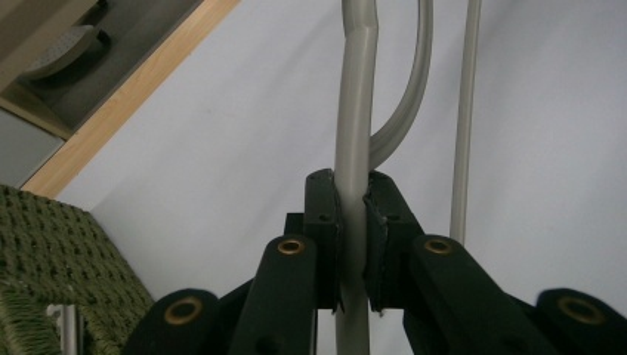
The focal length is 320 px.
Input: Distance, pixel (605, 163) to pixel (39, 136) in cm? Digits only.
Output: 157.3
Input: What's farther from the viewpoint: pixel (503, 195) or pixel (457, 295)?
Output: pixel (503, 195)
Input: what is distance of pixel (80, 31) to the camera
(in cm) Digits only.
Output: 148.8
